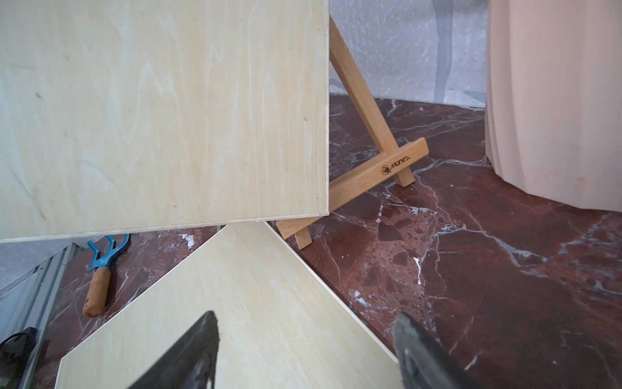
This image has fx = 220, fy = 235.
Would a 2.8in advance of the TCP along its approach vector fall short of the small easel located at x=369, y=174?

Yep.

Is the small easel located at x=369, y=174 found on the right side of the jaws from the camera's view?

Yep.

